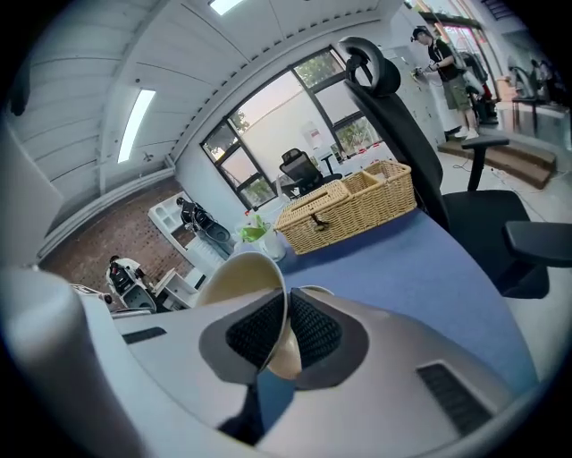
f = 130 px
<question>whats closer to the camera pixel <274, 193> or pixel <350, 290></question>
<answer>The closer one is pixel <350, 290>.</answer>
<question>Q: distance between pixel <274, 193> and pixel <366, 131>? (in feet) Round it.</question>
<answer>They're about 8 ft apart.</answer>
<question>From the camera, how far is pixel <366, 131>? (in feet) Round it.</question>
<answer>Somewhere near 7 ft.</answer>
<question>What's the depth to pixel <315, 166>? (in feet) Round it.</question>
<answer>I'd estimate 7 ft.</answer>
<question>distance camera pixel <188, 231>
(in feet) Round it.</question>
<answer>It's roughly 9 ft from the lens.</answer>
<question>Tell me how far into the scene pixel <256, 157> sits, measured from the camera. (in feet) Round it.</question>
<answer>The depth is 9 ft.</answer>
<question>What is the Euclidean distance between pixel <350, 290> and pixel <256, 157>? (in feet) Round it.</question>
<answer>It's about 10 ft.</answer>
